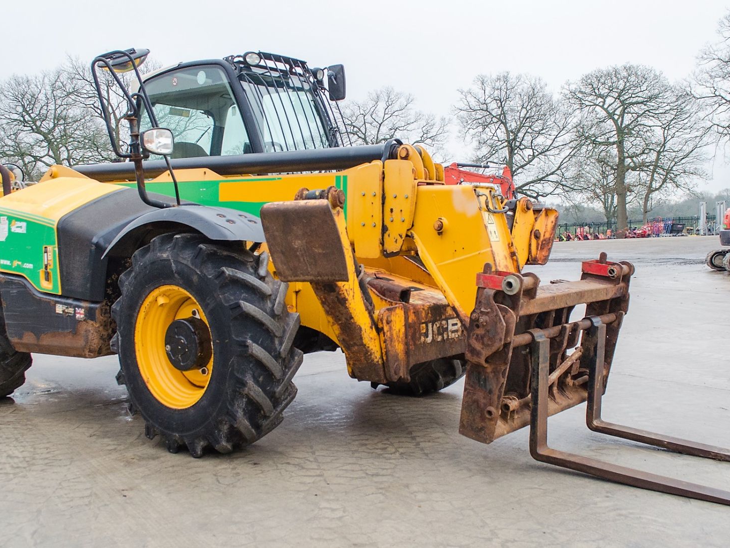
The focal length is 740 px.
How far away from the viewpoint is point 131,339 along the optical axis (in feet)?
13.4

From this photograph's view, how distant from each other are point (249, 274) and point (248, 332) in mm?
329

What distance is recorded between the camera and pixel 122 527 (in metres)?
3.04

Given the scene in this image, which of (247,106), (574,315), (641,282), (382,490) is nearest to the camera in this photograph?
(382,490)

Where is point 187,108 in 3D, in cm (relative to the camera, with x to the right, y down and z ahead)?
(-134, -125, 554)

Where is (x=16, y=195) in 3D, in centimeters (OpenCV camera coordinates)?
(-253, -57, 529)

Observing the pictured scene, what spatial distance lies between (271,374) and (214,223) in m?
0.85

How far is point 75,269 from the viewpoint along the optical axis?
15.2ft

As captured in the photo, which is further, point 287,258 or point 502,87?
point 502,87

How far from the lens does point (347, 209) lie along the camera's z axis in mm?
4460

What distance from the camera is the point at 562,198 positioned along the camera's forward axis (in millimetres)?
40142

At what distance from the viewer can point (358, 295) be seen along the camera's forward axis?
373 cm

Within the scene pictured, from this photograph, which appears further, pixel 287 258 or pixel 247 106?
pixel 247 106

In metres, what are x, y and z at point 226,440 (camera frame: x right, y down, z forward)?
(-0.71, 0.85, 3.76)

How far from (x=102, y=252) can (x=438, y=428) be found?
235 cm

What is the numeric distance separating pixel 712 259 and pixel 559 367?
55.6ft

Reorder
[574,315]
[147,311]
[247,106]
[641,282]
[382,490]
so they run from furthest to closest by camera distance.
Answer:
[641,282] → [574,315] → [247,106] → [147,311] → [382,490]

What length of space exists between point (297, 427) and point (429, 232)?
1.49 m

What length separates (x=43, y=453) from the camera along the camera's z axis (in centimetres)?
409

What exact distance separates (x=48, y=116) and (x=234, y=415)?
33755mm

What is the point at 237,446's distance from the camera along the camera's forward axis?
392 centimetres

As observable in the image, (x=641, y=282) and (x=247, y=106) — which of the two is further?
(x=641, y=282)

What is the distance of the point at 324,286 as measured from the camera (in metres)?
3.61
